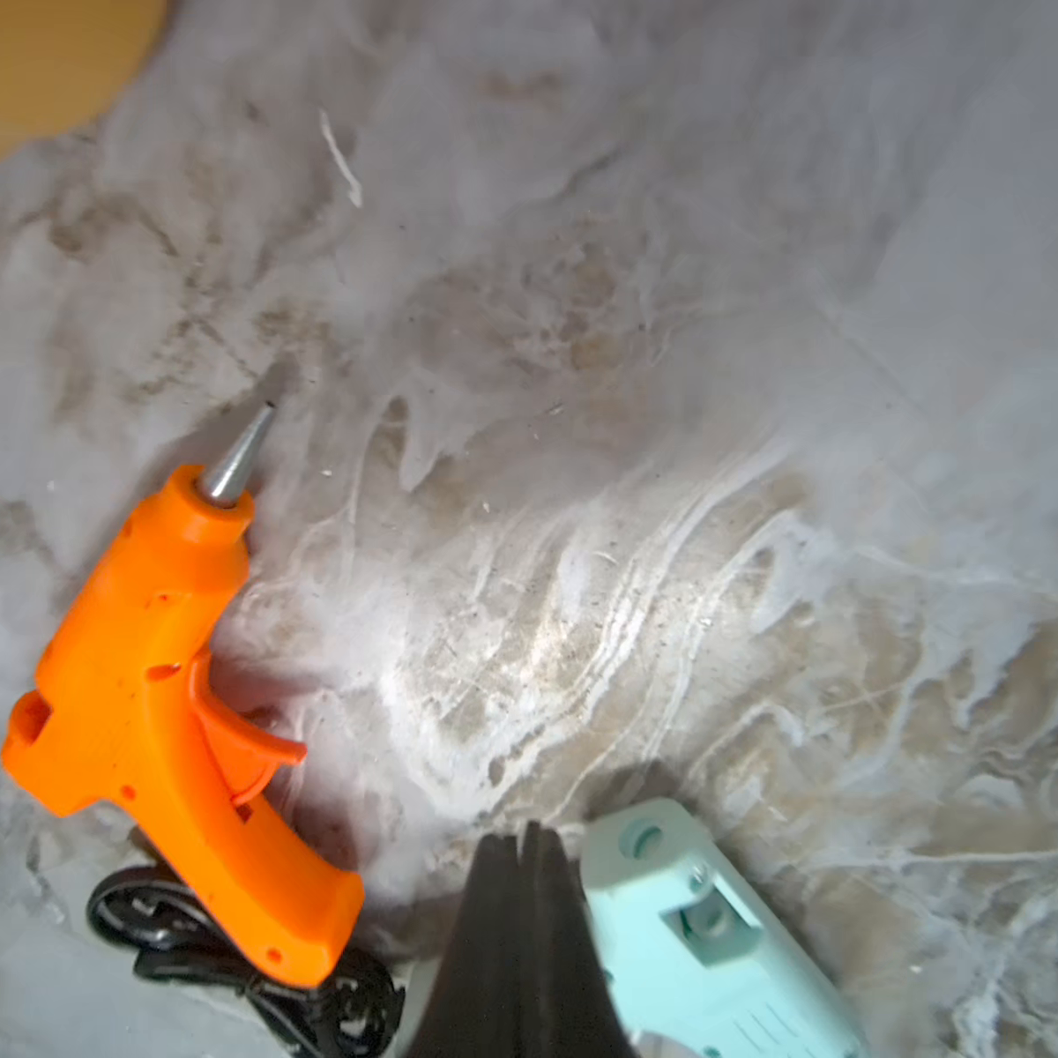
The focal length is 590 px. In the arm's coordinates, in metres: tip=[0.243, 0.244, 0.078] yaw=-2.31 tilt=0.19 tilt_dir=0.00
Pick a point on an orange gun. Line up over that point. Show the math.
Orange gun: at (124, 733)
Going straight down, the gripper lands at: (556, 649)
Gap right in the image ≈ -0.104 m
Gap up in the image ≈ -0.014 m
Image right, in the arm's axes = (cos(yaw), sin(yaw)) = (cos(-2.31), sin(-2.31)) = (-0.674, -0.739)
Image up, in the arm's axes = (-sin(yaw), cos(yaw)) = (0.739, -0.674)
Move = gap right × image right + gap up × image up = -0.104 × (-0.674, -0.739) + (-0.014) × (0.739, -0.674) = (0.060, 0.086) m
Goal = tip + move = (0.243, 0.244) + (0.060, 0.086) = (0.303, 0.330) m
Length of the move = √(0.060² + 0.086²) = 0.105 m
Lined up before the move (within 0.02 m)? 0.105 ≥ 0.02, so no
